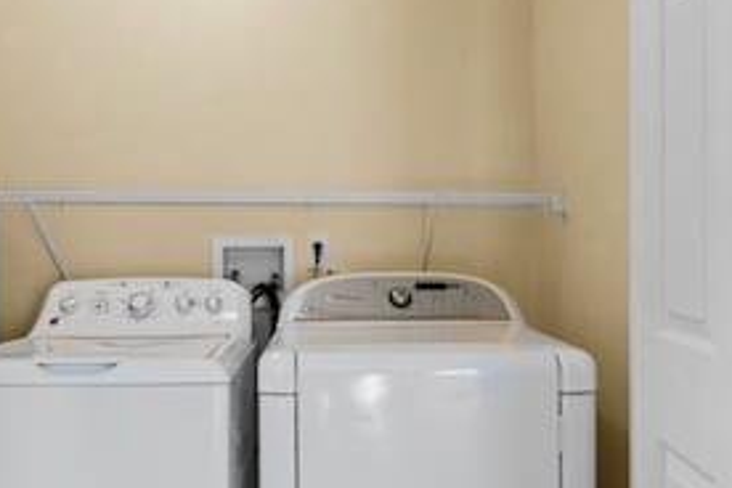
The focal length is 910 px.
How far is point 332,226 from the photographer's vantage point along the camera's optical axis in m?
2.89

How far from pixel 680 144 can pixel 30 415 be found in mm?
1287

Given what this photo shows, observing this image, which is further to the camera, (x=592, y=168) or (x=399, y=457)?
(x=592, y=168)

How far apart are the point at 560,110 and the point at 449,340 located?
909 mm

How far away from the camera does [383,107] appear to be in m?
2.92

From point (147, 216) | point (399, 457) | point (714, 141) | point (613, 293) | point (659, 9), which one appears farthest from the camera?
point (147, 216)

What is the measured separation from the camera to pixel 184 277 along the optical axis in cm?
284

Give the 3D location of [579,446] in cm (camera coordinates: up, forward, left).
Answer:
(-41, 184, -43)

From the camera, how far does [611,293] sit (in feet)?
7.40

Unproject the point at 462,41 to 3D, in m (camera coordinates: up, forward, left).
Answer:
(0.65, 2.94, -0.31)

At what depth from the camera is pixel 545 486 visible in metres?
1.83

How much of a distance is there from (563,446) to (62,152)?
73.0 inches

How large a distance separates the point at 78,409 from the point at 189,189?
48.0 inches

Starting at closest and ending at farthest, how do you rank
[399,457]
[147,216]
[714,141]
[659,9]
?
[714,141], [659,9], [399,457], [147,216]

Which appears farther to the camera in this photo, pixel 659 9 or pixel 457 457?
pixel 457 457

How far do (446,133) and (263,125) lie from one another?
59cm

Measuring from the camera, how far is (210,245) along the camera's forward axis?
287 cm

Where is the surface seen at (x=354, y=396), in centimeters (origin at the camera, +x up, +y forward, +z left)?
(-30, 181, 3)

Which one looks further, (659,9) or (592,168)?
(592,168)

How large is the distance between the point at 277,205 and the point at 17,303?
89 centimetres

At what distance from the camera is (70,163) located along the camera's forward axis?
2874mm

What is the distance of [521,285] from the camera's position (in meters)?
2.94

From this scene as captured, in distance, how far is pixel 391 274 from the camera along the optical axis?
265cm
